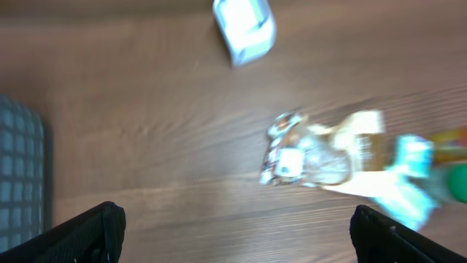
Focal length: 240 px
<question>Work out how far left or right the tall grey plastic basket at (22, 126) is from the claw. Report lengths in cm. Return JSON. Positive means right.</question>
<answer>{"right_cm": -34.1}</answer>
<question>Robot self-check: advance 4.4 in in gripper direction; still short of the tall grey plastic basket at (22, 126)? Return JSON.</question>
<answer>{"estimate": true}</answer>
